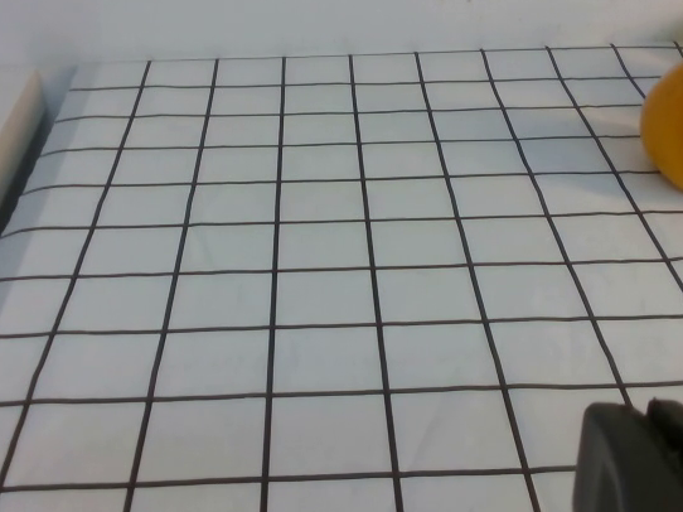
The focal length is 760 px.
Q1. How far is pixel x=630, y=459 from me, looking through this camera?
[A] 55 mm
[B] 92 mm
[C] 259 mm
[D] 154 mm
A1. [B] 92 mm

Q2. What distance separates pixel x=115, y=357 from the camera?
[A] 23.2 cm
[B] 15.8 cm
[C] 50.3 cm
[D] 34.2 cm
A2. [D] 34.2 cm

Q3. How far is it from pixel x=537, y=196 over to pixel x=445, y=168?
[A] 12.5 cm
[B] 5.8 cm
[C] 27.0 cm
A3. [B] 5.8 cm

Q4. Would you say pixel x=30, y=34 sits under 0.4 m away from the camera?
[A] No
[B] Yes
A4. [A] No

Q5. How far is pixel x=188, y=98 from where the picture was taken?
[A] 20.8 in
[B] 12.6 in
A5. [A] 20.8 in

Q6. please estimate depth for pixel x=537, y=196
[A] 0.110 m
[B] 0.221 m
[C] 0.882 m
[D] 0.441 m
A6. [D] 0.441 m

